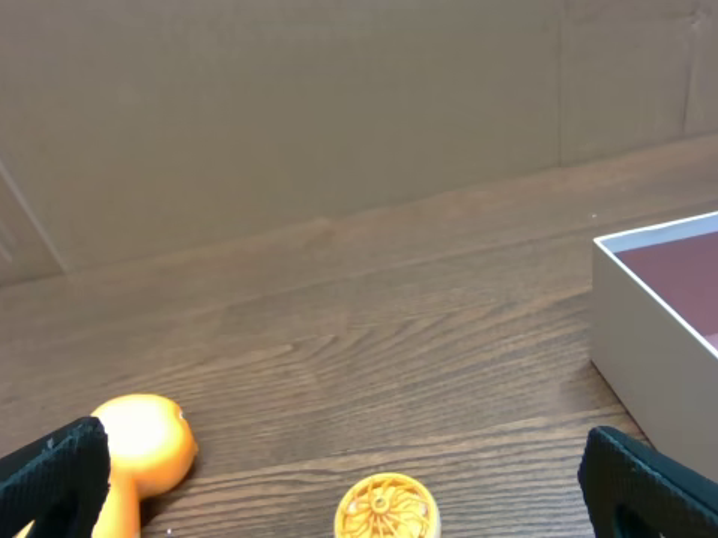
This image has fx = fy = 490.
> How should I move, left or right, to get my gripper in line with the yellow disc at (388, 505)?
right
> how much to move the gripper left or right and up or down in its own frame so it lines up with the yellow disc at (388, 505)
19mm right, 136mm down
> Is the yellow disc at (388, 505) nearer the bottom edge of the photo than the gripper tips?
yes
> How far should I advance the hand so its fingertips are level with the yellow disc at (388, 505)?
91mm
